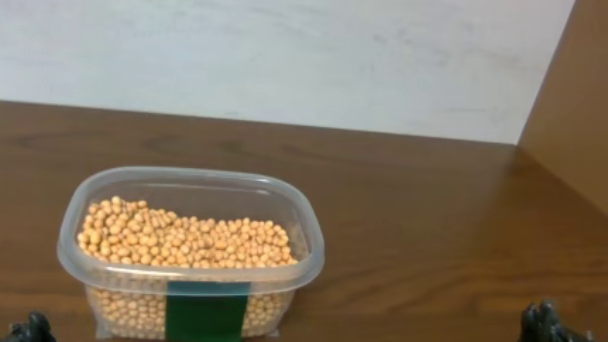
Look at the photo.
Check if the spot at [291, 253] is closer to camera than the white wall at [254, 19]. True or false?
true
At what distance from the camera does the spot at [469, 178] appear? Round it.
about 0.59 m
How far away from the viewer does the spot at [380, 17] sit? Round it.
about 0.60 m
Going by depth from the camera, is the spot at [59, 273] the nearer one relative to the spot at [416, 81]? True or false?
true
Compute the depth of the spot at [130, 140] in camera coordinates. Round it.
about 0.52 m
